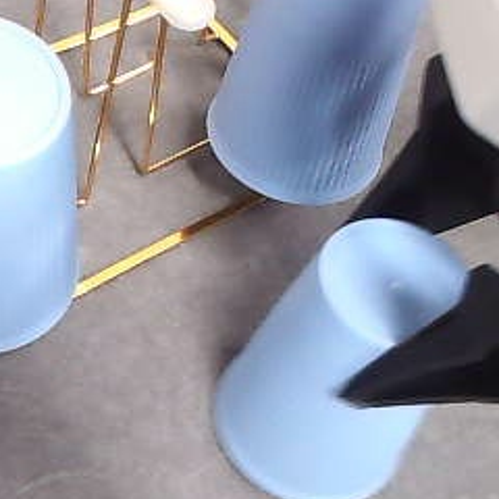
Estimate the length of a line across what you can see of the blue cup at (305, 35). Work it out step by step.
Actual span ~ 6.7 cm
Edges: (252, 13), (403, 77)
Apparent span = sqrt((403 - 252)**2 + (77 - 13)**2) = 164 px
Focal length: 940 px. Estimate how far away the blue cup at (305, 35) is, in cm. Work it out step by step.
Distance = focal length * actual span / apparent span = 940 * 6.7 / 164 = 38.4 cm
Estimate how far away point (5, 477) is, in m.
0.381
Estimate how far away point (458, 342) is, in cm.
28.5
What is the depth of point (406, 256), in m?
0.312
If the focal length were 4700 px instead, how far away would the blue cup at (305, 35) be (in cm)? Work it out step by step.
Distance = focal length * actual span / apparent span = 4700 * 6.7 / 164 = 192.0 cm
